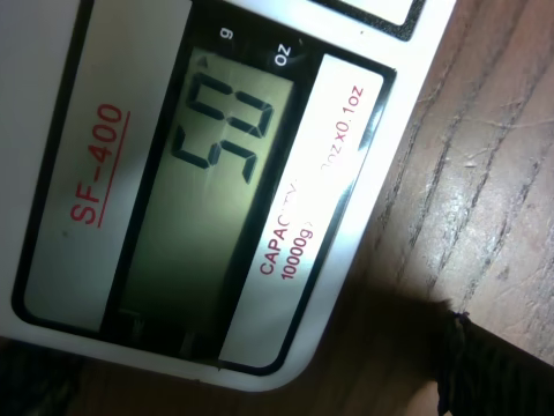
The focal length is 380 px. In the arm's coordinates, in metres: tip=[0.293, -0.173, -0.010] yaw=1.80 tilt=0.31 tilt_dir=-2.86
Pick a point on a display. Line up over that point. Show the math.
Display: pixel (232, 99)
Spot straight below the gripper: (257, 341)
Gap right in the picture: about -0.005 m
Gap up in the picture: about 0.057 m
Picture right, in the arm's axes = (cos(yaw), sin(yaw)) = (cos(1.80), sin(1.80)) = (-0.227, 0.974)
Picture up, in the arm's axes = (-sin(yaw), cos(yaw)) = (-0.974, -0.227)
Move = gap right * picture right + gap up * picture up = -0.005 * (-0.227, 0.974) + 0.057 * (-0.974, -0.227) = (-0.054, -0.018) m
Goal = tip + move = (0.293, -0.173) + (-0.054, -0.018) = (0.239, -0.191) m
Length of the move = sqrt((-0.054)^2 + (-0.018)^2) = 0.057 m
Lined up before moving (within 0.02 m)? 0.057 >= 0.02, so no
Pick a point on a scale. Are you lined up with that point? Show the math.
Scale: pixel (146, 143)
Spot straight below the gripper: (257, 341)
Gap right in the picture: about -0.021 m
Gap up in the picture: about 0.049 m
Picture right, in the arm's axes = (cos(yaw), sin(yaw)) = (cos(1.80), sin(1.80)) = (-0.227, 0.974)
Picture up, in the arm's axes = (-sin(yaw), cos(yaw)) = (-0.974, -0.227)
Move = gap right * picture right + gap up * picture up = -0.021 * (-0.227, 0.974) + 0.049 * (-0.974, -0.227) = (-0.043, -0.032) m
Goal = tip + move = (0.293, -0.173) + (-0.043, -0.032) = (0.250, -0.205) m
Length of the move = sqrt((-0.043)^2 + (-0.032)^2) = 0.054 m
Lined up (within 0.02 m)? 0.054 >= 0.02, so no
